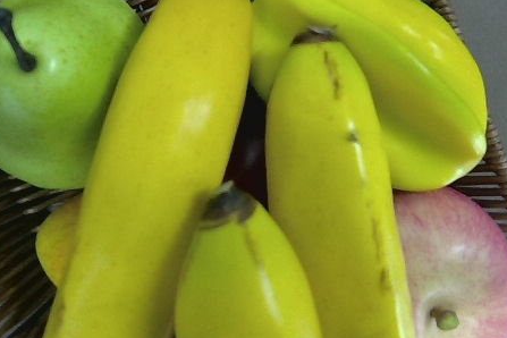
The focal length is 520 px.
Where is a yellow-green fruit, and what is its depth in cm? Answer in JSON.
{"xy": [246, 319], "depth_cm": 11.5}
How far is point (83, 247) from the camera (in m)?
0.14
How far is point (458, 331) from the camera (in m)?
0.18
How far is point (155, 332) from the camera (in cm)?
14.5
